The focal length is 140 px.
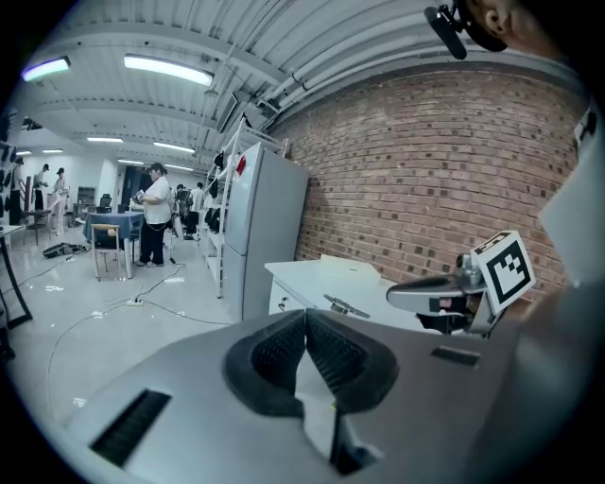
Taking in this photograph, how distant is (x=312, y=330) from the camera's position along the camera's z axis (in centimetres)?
9.5

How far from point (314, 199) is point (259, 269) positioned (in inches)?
31.87

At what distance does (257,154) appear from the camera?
35.91 inches

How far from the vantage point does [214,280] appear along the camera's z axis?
5.830ft

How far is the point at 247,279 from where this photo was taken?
3.558 ft

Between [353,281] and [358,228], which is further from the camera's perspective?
[358,228]

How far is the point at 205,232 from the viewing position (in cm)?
226.6

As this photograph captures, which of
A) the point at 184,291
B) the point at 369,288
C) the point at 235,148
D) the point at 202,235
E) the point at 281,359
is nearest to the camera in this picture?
the point at 281,359

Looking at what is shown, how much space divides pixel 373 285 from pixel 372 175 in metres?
0.763

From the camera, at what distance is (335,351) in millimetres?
72

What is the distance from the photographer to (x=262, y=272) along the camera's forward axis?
1175 millimetres

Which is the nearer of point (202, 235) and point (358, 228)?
point (358, 228)

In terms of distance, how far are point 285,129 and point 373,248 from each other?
202.5cm

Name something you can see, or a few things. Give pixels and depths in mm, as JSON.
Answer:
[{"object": "thin metal clip", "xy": [346, 307], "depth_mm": 424}]

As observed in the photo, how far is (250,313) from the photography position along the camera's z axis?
3.844 feet

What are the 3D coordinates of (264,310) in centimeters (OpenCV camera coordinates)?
(-39.1, 66.6, 127.6)

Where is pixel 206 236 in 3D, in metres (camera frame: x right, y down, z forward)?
(-1.659, -0.085, 2.142)

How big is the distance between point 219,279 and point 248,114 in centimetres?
244.3
